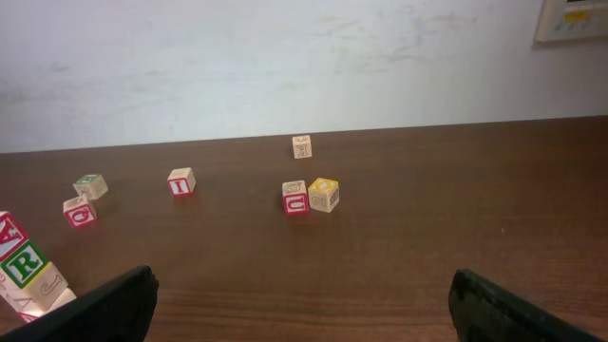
- How far is the wooden block near column 324, row 190 displaced sideways from the gripper fingers? Reply in plain English.
- I'd say 2.7 cm to the right.
